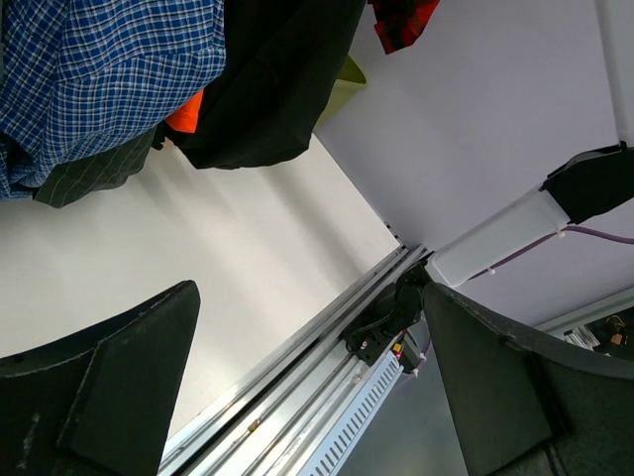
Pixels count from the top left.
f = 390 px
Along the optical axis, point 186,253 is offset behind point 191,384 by 8.5 centimetres.
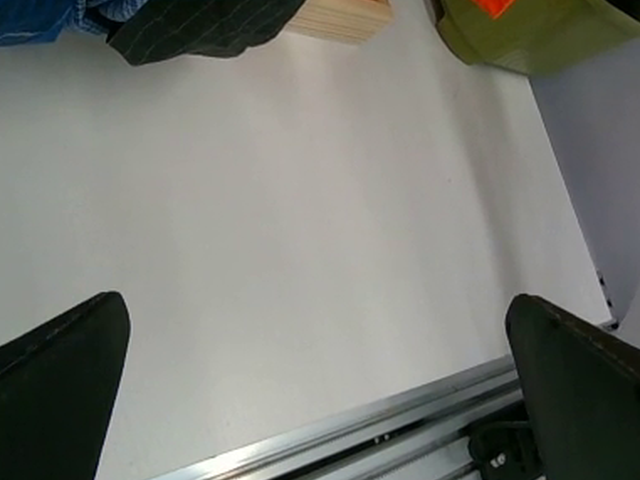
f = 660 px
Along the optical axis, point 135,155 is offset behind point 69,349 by 34.6 centimetres.
